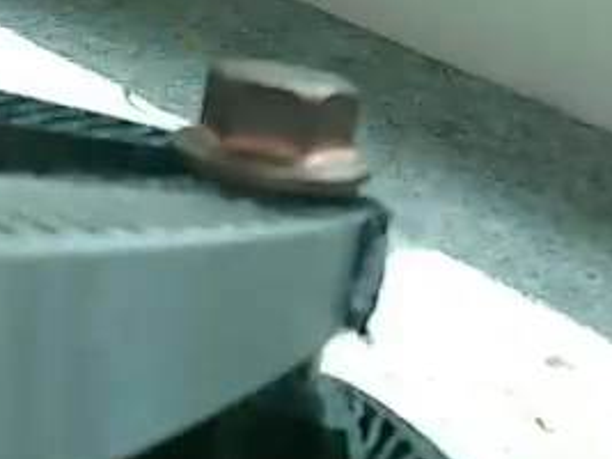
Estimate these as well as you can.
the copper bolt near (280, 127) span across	16 mm
